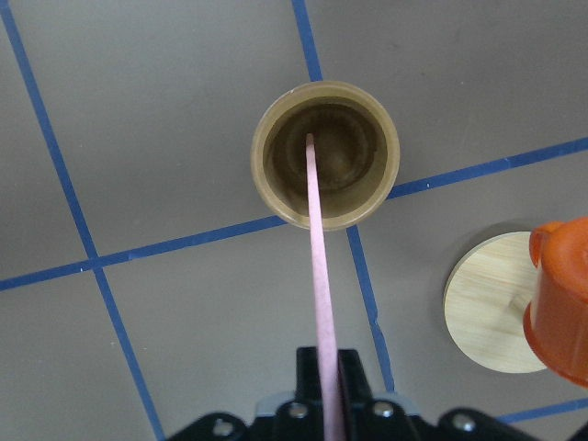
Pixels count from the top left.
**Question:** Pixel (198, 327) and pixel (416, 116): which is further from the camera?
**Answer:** pixel (198, 327)

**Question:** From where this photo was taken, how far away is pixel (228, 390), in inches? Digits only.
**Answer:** 16.3

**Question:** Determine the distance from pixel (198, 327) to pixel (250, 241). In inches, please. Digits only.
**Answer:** 3.9

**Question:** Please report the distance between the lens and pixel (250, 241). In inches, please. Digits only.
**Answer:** 14.9

